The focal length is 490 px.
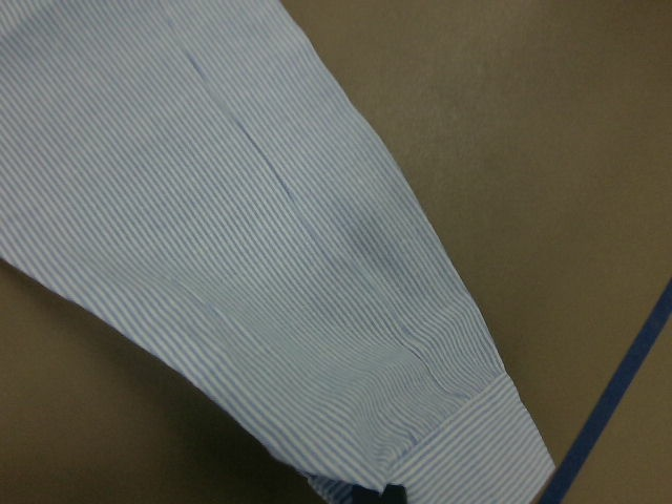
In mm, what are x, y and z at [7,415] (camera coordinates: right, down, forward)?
(-135, 67, 197)

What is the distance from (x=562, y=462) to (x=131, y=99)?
0.873 ft

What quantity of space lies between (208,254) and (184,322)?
0.123 feet

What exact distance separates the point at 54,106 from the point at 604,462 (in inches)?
12.17

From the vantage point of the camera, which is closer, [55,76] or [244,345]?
[244,345]

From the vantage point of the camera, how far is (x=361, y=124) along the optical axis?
0.786 feet

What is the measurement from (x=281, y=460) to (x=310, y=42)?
0.625ft

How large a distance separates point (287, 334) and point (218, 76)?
0.413 feet

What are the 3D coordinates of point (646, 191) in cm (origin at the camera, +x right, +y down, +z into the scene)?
(16.8, -3.2, 26.4)

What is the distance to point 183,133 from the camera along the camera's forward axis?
0.221 meters

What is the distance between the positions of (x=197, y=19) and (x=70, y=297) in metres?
0.140

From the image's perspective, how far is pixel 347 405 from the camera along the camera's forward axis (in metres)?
0.171

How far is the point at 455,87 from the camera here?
0.823 ft

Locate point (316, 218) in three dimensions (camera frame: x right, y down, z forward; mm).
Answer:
(-10, -15, 226)

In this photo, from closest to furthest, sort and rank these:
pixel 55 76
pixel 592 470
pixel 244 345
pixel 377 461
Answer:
pixel 377 461
pixel 244 345
pixel 55 76
pixel 592 470

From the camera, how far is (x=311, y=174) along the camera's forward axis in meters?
0.230

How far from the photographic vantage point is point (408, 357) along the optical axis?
0.211 m

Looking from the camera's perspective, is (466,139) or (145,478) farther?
(466,139)

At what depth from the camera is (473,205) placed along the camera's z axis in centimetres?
24.5

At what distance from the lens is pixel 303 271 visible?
220 millimetres

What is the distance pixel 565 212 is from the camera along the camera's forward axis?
25.4 centimetres

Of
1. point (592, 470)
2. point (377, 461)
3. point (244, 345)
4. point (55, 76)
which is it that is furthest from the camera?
point (592, 470)

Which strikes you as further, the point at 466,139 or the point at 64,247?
the point at 466,139
